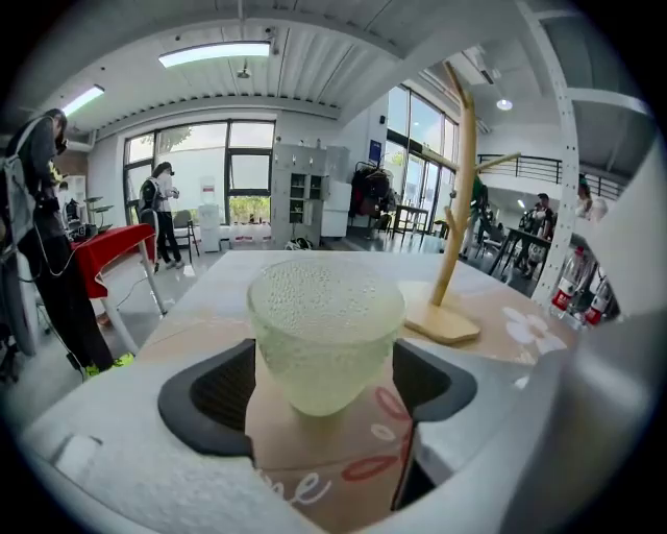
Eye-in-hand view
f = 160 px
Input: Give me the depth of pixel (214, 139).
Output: ~2.17 m
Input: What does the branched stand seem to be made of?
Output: Light-coloured wood
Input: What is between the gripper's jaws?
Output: A pale green, textured cup is between the gripper's jaws.
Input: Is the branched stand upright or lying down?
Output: The branched stand is upright.
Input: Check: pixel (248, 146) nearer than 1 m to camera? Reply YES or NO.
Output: NO
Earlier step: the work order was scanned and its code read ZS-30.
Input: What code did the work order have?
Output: The work order's code was ZS-30.
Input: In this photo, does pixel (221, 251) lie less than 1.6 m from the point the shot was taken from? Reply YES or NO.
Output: NO
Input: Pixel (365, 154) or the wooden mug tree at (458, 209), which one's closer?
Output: the wooden mug tree at (458, 209)
